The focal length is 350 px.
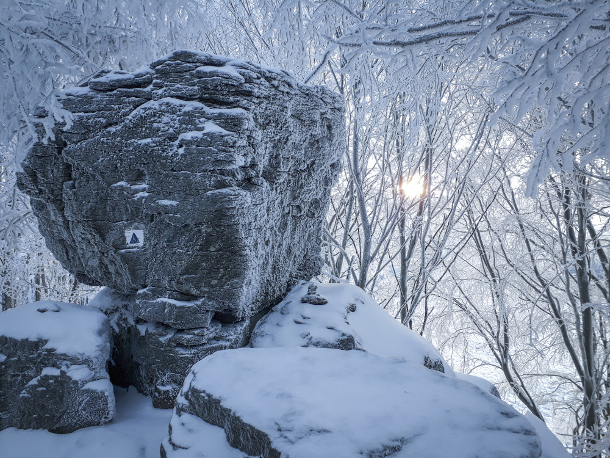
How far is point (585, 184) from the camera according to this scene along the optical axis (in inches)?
171

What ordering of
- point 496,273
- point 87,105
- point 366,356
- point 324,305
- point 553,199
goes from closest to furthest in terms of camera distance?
point 366,356
point 87,105
point 324,305
point 553,199
point 496,273

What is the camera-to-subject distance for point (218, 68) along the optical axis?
2.35 m

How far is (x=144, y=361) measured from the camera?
259 centimetres

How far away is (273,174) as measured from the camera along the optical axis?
2717 millimetres

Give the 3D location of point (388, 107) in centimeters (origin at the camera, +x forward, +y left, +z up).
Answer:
(485, -116, 169)

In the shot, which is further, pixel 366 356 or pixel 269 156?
pixel 269 156

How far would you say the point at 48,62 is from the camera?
104 inches

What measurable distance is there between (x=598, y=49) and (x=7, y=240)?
7.04 m

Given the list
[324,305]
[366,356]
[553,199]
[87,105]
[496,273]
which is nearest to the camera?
[366,356]

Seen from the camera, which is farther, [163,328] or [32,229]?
[32,229]

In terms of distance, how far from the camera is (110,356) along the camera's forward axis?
2861mm

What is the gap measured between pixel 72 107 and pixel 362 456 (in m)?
2.81

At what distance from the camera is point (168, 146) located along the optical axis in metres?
2.32

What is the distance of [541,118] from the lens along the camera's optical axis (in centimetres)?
466

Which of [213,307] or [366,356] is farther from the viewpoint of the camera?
[213,307]

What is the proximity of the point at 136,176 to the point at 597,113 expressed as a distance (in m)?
2.88

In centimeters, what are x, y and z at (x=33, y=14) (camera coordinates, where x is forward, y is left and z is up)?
(268, 208, 165)

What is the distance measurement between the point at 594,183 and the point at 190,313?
4.80 meters

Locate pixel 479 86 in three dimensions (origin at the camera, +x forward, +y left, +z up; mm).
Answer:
(4090, -2052, 1673)

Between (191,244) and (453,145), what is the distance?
13.0 ft

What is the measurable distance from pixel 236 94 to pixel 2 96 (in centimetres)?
167

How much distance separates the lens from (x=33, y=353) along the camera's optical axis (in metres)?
2.31
